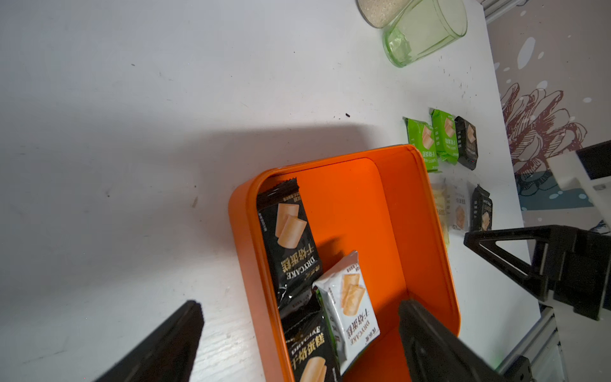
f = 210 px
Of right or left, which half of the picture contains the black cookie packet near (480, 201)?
right
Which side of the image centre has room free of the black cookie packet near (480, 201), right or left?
left
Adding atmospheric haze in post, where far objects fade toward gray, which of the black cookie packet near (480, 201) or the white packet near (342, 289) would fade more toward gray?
the black cookie packet
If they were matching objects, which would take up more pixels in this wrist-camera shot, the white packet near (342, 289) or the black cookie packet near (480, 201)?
the white packet
